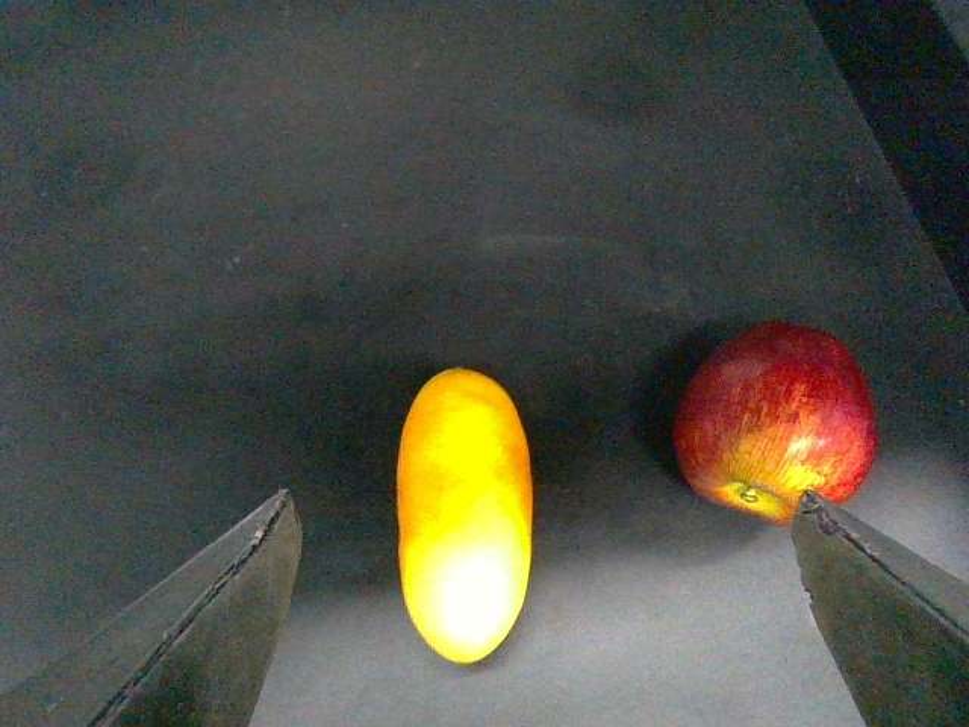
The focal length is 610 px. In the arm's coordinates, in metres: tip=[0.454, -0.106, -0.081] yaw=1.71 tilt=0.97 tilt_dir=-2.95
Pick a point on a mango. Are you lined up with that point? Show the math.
Mango: pixel (465, 514)
Going straight down, the gripper lands at: (530, 592)
Offset right in the picture ≈ -0.023 m
Offset up in the picture ≈ 0.024 m
Picture right, in the arm's axes = (cos(yaw), sin(yaw)) = (cos(1.71), sin(1.71)) = (-0.139, 0.990)
Picture up, in the arm's axes = (-sin(yaw), cos(yaw)) = (-0.990, -0.139)
Move = offset right × picture right + offset up × picture up = -0.023 × (-0.139, 0.990) + 0.024 × (-0.990, -0.139) = (-0.021, -0.026) m
New position = tip + move = (0.454, -0.106) + (-0.021, -0.026) = (0.433, -0.132) m
Distance to move = √((-0.021)² + (-0.026)²) = 0.033 m
Lined up (within 0.02 m)? 0.033 ≥ 0.02, so no
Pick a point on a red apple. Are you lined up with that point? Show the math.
Red apple: pixel (775, 417)
Going straight down, the gripper lands at: (530, 592)
Offset right in the picture ≈ 0.092 m
Offset up in the picture ≈ 0.059 m
Picture right, in the arm's axes = (cos(yaw), sin(yaw)) = (cos(1.71), sin(1.71)) = (-0.139, 0.990)
Picture up, in the arm's axes = (-sin(yaw), cos(yaw)) = (-0.990, -0.139)
Move = offset right × picture right + offset up × picture up = 0.092 × (-0.139, 0.990) + 0.059 × (-0.990, -0.139) = (-0.071, 0.083) m
New position = tip + move = (0.454, -0.106) + (-0.071, 0.083) = (0.383, -0.023) m
Distance to move = √((-0.071)² + 0.083²) = 0.109 m
Lined up (within 0.02 m)? 0.109 ≥ 0.02, so no
